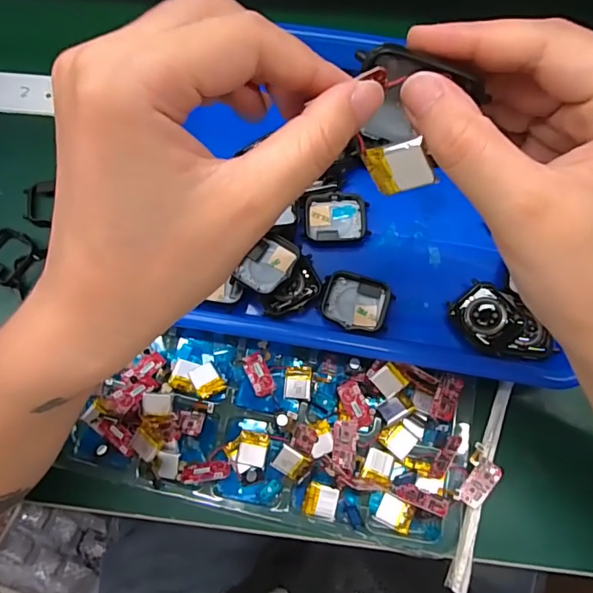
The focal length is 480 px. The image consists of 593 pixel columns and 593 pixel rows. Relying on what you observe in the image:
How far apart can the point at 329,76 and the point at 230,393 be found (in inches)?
8.72

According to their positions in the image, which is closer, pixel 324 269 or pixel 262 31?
pixel 262 31

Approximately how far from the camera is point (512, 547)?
30.4cm

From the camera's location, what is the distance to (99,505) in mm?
305

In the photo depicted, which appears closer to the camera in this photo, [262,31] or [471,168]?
[262,31]

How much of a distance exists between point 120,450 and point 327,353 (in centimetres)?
14.7

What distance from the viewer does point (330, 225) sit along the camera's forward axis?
1.114 feet

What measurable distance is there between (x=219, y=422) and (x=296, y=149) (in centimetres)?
21.9

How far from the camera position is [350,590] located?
389 mm

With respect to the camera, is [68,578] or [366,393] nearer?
[366,393]

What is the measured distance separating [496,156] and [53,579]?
2.938 feet

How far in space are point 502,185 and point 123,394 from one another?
0.252m

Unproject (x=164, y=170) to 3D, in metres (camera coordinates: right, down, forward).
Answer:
(-0.033, -0.032, 0.123)

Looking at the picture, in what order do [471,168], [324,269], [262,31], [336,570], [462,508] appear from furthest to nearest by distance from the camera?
[336,570], [324,269], [462,508], [471,168], [262,31]

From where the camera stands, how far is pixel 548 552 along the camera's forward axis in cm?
29.6

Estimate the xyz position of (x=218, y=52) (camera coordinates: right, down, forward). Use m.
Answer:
(-0.020, -0.062, 0.123)

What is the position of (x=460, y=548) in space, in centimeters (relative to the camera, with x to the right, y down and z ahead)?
(9.8, 15.0, 28.9)

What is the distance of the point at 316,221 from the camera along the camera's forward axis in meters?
0.342

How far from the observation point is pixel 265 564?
42.6cm

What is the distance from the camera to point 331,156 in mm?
143

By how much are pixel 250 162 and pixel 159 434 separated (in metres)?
0.221

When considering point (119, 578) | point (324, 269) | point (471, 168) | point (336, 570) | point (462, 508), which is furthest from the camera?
point (119, 578)

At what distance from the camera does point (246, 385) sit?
0.319m
